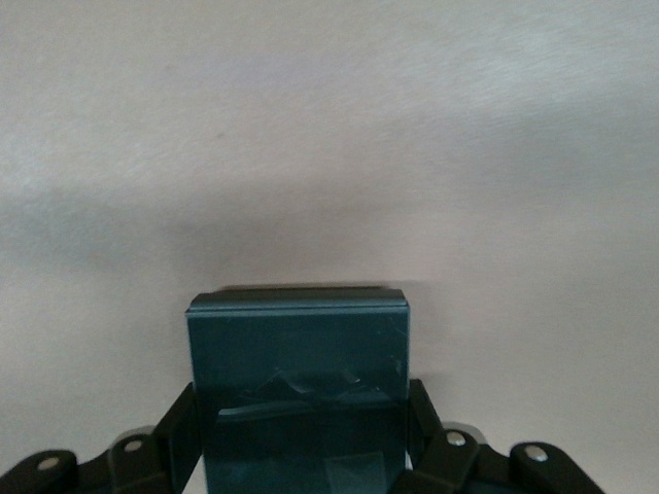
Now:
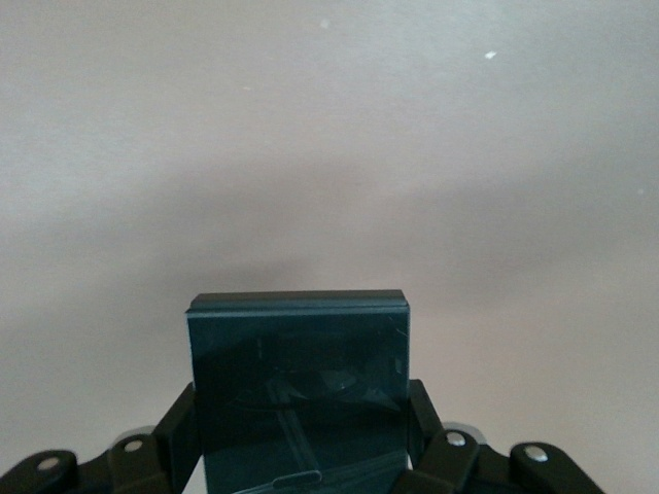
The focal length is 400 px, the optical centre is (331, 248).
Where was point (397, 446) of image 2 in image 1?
moved
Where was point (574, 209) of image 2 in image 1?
out of view
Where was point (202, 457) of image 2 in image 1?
on the gripper
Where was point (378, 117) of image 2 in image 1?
out of view
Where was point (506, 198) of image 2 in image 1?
out of view
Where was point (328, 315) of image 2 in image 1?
moved
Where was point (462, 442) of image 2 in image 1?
on the gripper
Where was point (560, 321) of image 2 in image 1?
out of view
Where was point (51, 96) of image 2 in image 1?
out of view
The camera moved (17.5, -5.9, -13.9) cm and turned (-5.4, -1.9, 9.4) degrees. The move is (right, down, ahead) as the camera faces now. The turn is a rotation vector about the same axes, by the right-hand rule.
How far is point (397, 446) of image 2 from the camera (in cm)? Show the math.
Match in image 1: it moved, so can't triangulate
Depth by eye ≈ 13.7 cm
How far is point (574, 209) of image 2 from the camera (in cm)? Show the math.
Match in image 1: out of view, so can't triangulate
Depth by eye ≈ 26.4 cm
